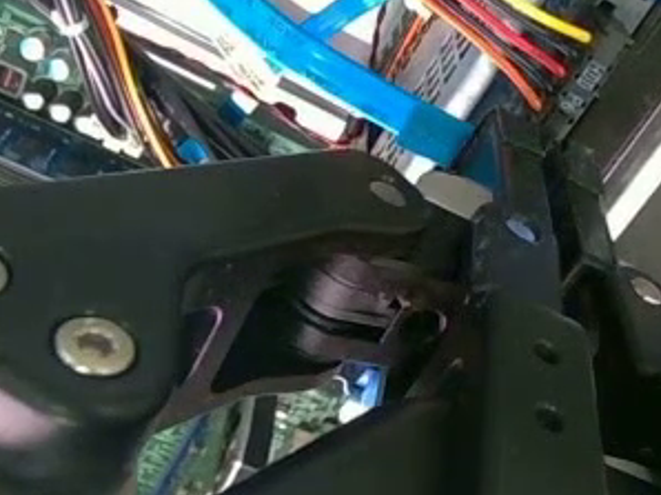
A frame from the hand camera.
the spot at pixel 269,247 camera range (centimetres):
10
the spot at pixel 462,405 z-depth (centimetres):
9
greater camera distance (the spot at pixel 531,76, the spot at pixel 309,374):
spot at pixel 531,76
the spot at pixel 269,247 to the spot at pixel 531,76 straight line (centimetres):
8
depth offset the spot at pixel 542,309 relative to the spot at pixel 49,300 (centimetres):
2
distance from camera to the spot at pixel 78,314 (centimetres):
8
